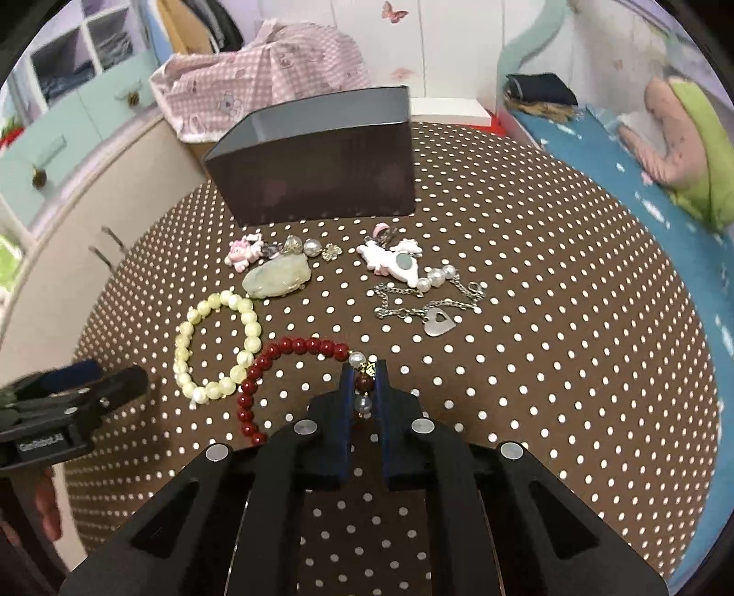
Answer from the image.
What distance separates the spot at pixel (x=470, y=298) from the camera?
15.0 centimeters.
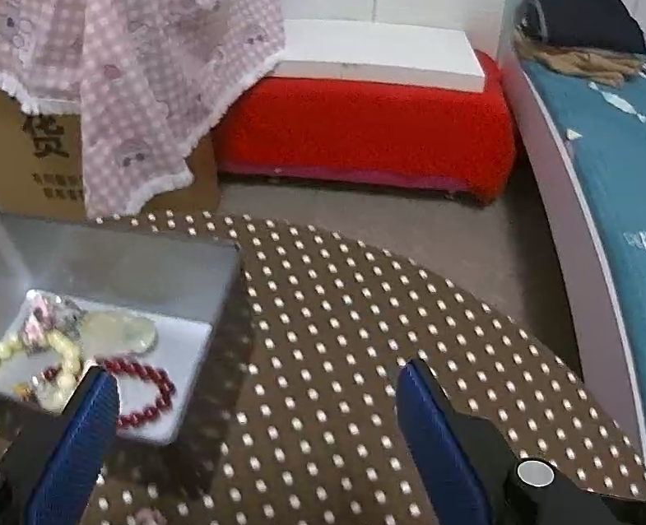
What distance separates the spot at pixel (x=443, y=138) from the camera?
124.4 centimeters.
